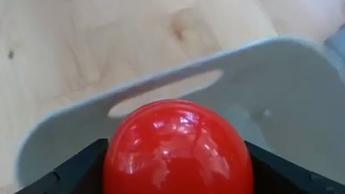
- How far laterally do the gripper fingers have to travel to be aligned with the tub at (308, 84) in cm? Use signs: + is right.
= 6
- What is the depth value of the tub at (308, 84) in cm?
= 12
